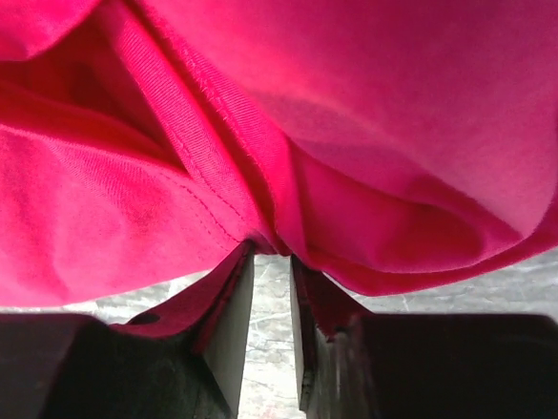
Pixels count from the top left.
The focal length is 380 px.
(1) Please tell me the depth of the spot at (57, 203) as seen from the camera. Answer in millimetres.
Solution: 148 mm
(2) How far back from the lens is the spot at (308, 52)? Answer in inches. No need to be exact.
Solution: 3 in
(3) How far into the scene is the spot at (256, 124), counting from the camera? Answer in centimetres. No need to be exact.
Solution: 11 cm
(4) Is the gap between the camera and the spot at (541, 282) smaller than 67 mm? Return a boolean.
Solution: false
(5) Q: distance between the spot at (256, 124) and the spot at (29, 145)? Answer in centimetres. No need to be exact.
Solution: 9 cm
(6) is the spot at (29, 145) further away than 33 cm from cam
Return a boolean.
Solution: false
